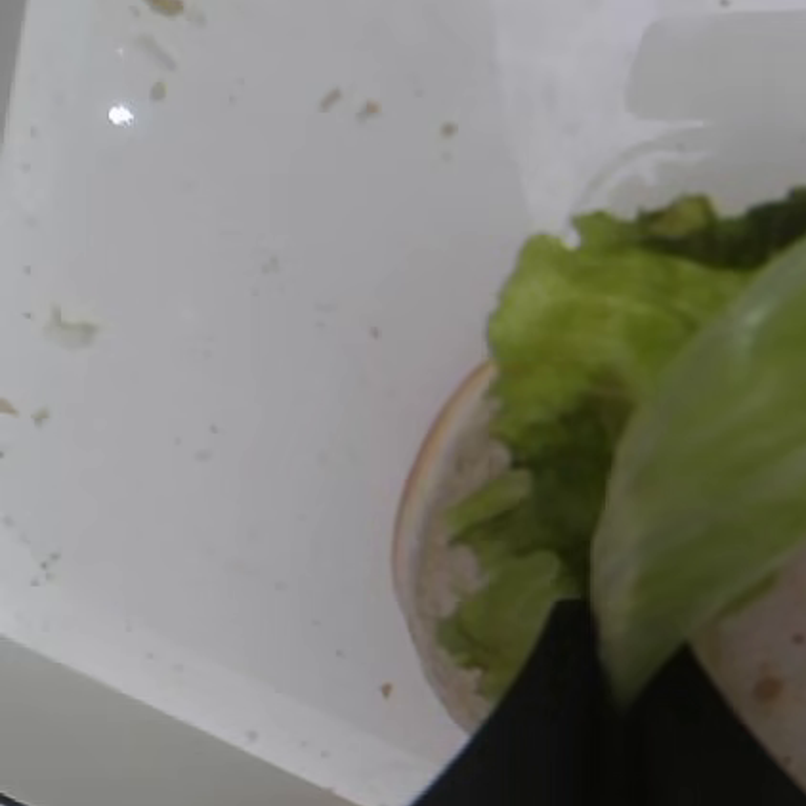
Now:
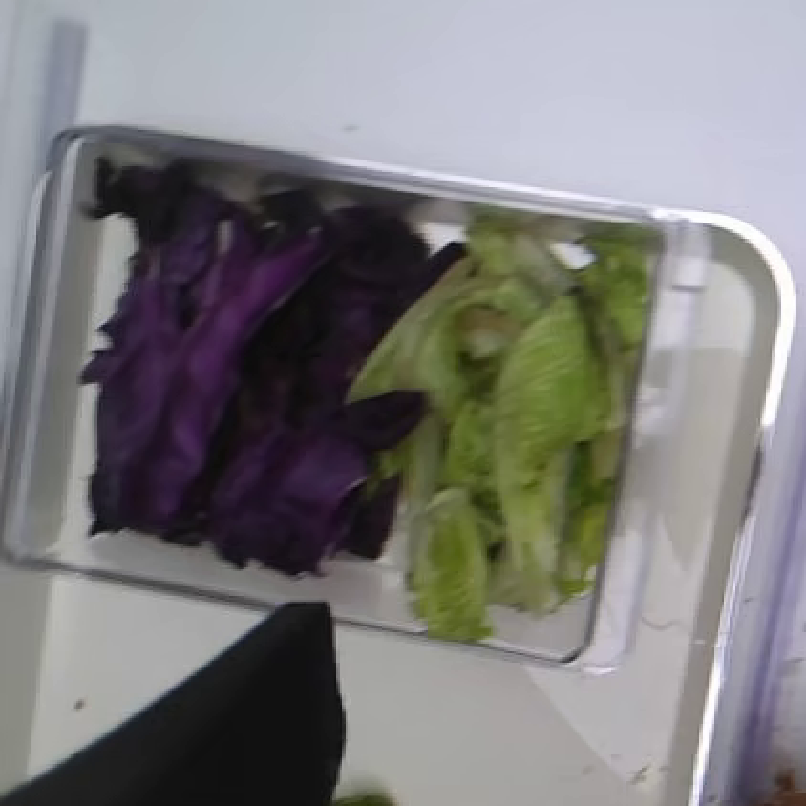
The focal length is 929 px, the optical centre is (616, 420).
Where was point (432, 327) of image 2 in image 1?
out of view
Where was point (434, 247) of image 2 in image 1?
out of view
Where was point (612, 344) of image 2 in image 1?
out of view
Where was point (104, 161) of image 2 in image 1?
out of view
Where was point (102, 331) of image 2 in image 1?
out of view
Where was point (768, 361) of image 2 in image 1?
out of view
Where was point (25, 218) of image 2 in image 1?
out of view
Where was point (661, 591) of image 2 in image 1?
out of view
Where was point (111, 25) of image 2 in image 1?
out of view
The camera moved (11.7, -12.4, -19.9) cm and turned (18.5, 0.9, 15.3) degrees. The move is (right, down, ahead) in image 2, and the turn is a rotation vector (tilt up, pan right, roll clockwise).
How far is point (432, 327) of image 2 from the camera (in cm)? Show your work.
Match in image 1: out of view, so can't triangulate
Estimated depth ~ 30.6 cm
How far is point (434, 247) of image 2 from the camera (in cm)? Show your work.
Match in image 1: out of view, so can't triangulate
Estimated depth ~ 31.8 cm
